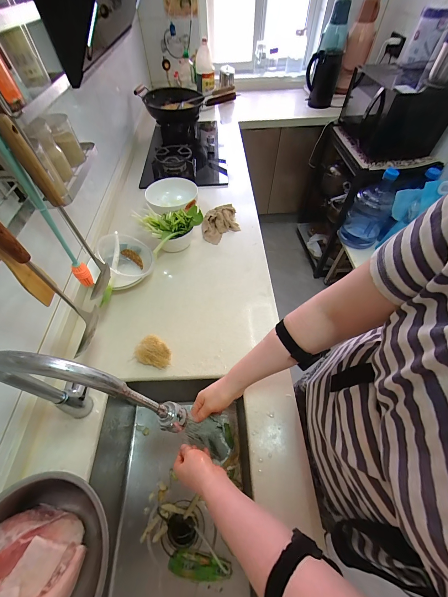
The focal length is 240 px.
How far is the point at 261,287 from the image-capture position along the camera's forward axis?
2.554 feet

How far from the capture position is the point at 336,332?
0.387 m

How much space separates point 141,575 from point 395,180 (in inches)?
65.94

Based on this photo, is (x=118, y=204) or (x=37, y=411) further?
(x=118, y=204)

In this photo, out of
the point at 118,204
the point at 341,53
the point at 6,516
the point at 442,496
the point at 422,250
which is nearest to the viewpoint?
the point at 442,496

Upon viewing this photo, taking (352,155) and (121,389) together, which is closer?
(121,389)

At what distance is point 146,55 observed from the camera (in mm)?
1592

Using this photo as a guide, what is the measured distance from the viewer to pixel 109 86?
1201 millimetres

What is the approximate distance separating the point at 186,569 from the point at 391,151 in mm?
1805

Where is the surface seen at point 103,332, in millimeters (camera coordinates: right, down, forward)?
(-327, 95, 634)

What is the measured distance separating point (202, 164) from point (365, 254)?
106.0 centimetres

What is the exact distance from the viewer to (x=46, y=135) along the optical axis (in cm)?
51.0

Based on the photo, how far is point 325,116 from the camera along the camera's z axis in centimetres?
156.0

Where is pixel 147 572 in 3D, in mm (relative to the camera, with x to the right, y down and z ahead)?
(-182, 653, 540)

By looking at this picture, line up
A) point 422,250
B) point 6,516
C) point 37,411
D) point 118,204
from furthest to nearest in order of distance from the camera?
point 118,204 → point 37,411 → point 6,516 → point 422,250

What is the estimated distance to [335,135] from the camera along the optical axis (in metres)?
1.512

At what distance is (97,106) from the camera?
46.31 inches

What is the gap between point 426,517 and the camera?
199 millimetres

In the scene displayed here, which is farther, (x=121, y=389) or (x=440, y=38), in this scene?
(x=440, y=38)

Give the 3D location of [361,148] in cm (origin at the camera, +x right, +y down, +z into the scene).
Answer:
(68.8, -75.0, 126.0)

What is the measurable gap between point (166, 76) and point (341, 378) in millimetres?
2131

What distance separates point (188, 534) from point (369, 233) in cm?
149.9

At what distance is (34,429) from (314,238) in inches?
74.00
